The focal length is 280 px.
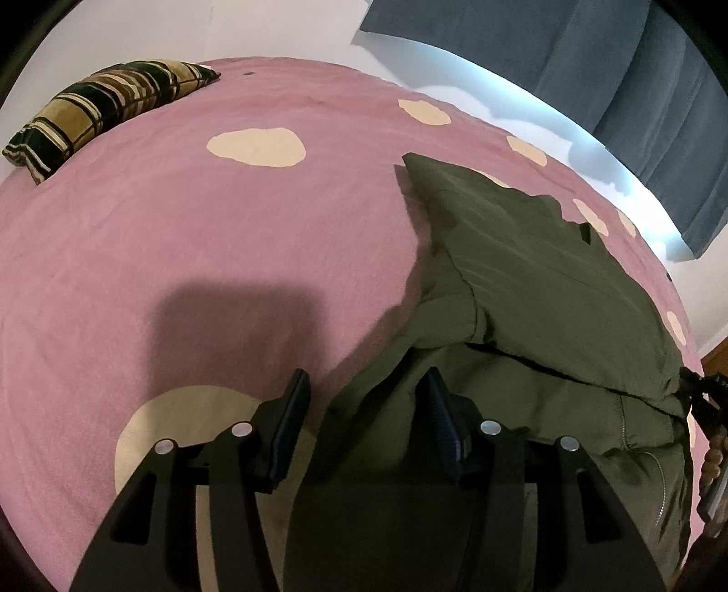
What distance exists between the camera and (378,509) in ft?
0.278

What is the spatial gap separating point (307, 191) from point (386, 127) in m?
0.216

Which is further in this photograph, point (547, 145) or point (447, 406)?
point (547, 145)

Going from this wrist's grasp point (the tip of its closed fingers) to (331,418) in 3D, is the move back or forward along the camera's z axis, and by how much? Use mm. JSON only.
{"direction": "back", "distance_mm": 23}

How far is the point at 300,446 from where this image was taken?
0.326 ft

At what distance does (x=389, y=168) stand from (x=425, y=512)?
276 millimetres

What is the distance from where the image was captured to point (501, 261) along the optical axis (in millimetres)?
170

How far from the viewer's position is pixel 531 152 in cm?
48.4

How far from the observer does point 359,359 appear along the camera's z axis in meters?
0.131

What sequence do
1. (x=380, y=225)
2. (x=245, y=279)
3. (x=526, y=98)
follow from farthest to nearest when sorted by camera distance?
(x=526, y=98) → (x=380, y=225) → (x=245, y=279)

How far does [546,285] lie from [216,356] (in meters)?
0.210

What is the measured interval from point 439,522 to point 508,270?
0.153m

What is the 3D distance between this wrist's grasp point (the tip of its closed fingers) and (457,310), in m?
0.056

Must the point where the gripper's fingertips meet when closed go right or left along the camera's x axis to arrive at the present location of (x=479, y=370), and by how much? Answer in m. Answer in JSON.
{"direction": "right", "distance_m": 0.060}

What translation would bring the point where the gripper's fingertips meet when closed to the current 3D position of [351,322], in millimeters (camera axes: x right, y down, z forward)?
(-8, -24, 12)

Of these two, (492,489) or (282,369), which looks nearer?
(492,489)

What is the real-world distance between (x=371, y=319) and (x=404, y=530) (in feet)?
0.338

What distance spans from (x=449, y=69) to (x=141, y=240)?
86.7 centimetres

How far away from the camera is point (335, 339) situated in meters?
0.134

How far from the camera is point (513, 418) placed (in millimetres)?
126

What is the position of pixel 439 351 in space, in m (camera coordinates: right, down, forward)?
(0.035, 0.024, 0.132)

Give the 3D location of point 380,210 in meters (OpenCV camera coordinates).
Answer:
(0.009, -0.070, 0.207)

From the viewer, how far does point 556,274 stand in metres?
0.184

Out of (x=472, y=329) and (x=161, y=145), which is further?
(x=161, y=145)

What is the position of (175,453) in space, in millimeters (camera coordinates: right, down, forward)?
(-57, 45, 58)

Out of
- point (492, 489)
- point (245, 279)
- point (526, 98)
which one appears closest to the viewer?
point (492, 489)

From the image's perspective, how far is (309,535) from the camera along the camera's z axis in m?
0.075
